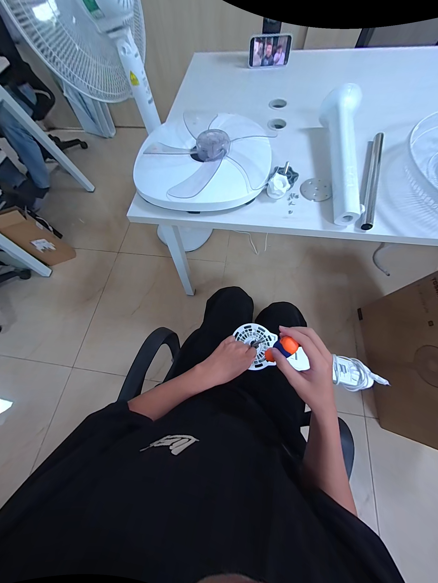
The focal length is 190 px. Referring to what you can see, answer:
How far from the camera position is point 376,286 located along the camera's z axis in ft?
3.805

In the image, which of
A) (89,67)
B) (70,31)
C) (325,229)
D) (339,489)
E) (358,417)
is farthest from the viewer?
(358,417)

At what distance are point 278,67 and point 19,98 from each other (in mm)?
1641

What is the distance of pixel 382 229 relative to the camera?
1.520ft

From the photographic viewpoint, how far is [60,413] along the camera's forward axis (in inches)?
37.92

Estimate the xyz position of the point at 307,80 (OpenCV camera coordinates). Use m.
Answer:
(0.334, -0.796, 0.715)

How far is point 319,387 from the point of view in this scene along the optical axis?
292 mm

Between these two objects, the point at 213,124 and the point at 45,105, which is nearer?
the point at 213,124

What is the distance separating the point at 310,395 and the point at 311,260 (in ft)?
3.815

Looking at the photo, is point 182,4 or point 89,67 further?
point 182,4

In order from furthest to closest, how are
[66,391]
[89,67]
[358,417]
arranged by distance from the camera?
[66,391], [358,417], [89,67]

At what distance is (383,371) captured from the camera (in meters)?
0.899

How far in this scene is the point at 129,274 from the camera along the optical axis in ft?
4.280

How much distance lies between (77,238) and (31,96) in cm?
98.7

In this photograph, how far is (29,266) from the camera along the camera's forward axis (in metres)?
1.259

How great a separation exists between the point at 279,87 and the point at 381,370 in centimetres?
128.8

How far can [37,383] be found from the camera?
1124 mm

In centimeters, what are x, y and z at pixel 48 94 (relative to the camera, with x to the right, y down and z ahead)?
(-131.1, -151.6, 145.9)

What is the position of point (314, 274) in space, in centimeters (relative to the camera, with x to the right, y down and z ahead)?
(63.0, -11.3, 125.1)

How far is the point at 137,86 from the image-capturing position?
664mm

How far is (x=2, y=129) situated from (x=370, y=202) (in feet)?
6.648

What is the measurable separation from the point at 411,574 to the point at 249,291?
132.3 cm

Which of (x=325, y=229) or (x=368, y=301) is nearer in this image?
(x=325, y=229)
